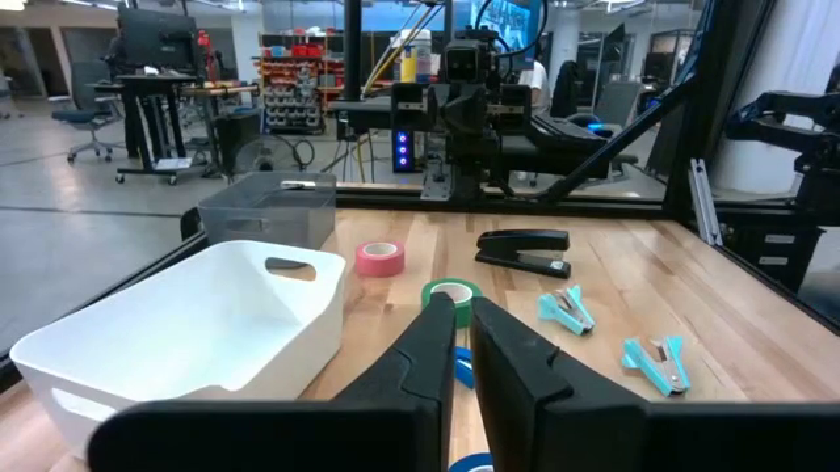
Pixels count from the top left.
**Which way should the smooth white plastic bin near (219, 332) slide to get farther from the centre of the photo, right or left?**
Left.

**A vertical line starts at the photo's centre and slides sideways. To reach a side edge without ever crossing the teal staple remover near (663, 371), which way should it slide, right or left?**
Left.

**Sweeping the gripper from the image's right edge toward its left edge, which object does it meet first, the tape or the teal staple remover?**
The teal staple remover.

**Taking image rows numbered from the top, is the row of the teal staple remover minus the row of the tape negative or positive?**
Positive.

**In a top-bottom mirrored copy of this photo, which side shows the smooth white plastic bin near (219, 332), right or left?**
Left.

